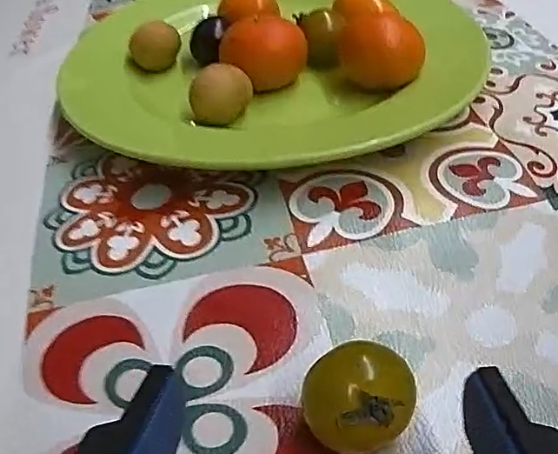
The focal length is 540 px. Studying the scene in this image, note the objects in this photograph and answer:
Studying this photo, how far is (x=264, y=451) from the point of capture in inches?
5.24

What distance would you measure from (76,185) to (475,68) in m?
0.184

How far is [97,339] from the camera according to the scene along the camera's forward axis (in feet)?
0.530

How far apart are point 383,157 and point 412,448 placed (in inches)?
4.77

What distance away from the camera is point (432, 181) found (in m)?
0.201

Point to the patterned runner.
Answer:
[417, 257]

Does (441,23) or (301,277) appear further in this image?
(441,23)

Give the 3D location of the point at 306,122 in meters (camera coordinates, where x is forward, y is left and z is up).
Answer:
(0.225, -0.011, 0.045)

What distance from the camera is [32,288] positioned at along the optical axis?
0.179m

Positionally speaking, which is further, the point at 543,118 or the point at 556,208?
the point at 543,118

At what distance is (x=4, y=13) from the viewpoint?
396 millimetres

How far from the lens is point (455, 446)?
0.128 m

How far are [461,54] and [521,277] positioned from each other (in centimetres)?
12.4

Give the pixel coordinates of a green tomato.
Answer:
(358, 396)

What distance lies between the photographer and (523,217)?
0.185m

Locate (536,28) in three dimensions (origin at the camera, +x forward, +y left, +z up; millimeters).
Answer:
(303, -166, 131)

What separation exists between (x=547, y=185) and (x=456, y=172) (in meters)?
0.038

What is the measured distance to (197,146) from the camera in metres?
0.198

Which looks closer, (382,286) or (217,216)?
(382,286)

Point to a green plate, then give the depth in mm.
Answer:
(417, 122), 195 mm
